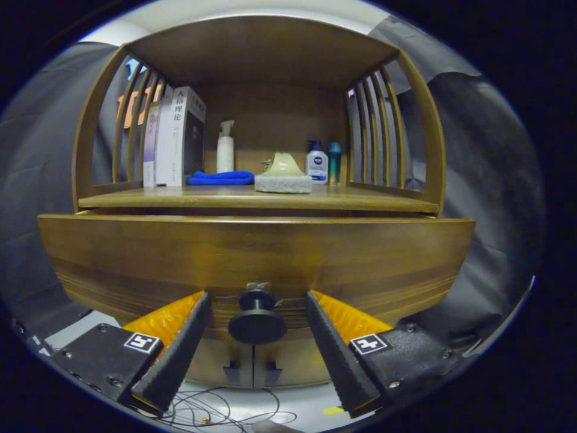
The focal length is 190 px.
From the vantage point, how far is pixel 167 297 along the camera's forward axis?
0.133 metres

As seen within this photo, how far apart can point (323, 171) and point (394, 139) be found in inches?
8.88

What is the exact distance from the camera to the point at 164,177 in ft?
1.102

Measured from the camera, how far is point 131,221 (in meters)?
0.114

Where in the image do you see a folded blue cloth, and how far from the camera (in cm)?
[222,178], 37.0 cm

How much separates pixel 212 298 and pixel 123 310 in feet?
0.413

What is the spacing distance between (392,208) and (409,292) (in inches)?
4.66

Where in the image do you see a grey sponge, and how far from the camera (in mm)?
(283, 183), 222 mm

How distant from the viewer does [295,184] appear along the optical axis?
0.224 metres

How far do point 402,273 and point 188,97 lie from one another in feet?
1.667

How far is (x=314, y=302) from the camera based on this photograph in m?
0.127

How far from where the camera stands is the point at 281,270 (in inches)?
5.60

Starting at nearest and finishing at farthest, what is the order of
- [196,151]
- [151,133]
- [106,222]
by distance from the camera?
[106,222] < [151,133] < [196,151]

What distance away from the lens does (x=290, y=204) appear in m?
0.195

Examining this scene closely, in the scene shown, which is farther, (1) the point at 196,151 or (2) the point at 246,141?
(2) the point at 246,141

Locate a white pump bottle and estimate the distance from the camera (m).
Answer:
(225, 147), 0.447 m

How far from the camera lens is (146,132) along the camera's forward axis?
30.1 cm

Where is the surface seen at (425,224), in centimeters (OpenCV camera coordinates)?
(13.9, 0.8, 15.7)

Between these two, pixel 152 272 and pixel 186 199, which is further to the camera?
pixel 186 199

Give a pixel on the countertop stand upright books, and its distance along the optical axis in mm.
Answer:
(175,138), 316 mm

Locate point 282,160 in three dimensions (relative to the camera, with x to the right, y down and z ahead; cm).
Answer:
(-0.7, -8.2, 23.7)
